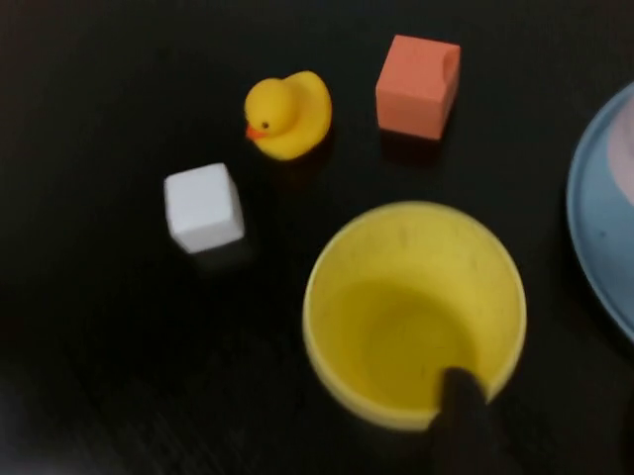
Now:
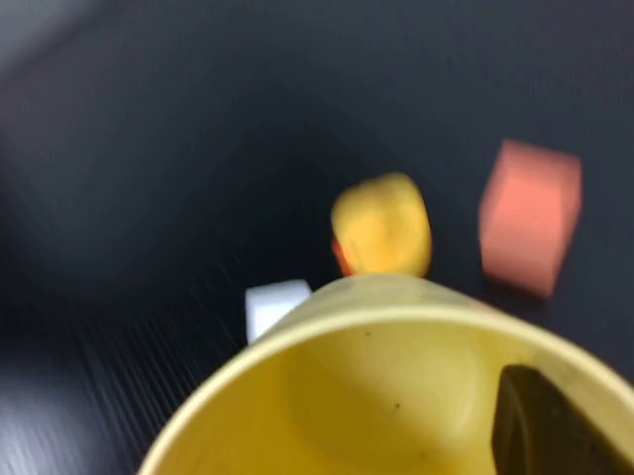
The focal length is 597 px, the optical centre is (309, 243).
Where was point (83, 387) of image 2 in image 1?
out of view
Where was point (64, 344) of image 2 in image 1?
out of view
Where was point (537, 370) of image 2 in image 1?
on the gripper
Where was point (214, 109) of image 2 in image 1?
out of view
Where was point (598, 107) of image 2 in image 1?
out of view
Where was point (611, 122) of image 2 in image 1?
out of view
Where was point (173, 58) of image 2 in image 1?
out of view
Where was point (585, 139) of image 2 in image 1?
out of view
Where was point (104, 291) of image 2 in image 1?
out of view
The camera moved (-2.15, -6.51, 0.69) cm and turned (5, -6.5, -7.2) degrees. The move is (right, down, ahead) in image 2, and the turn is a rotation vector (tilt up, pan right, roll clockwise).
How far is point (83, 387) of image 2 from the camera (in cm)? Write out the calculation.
Match in image 1: out of view, so can't triangulate
Estimated depth ~ 35.6 cm
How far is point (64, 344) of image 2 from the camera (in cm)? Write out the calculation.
Match in image 1: out of view, so can't triangulate
Estimated depth ~ 37.2 cm
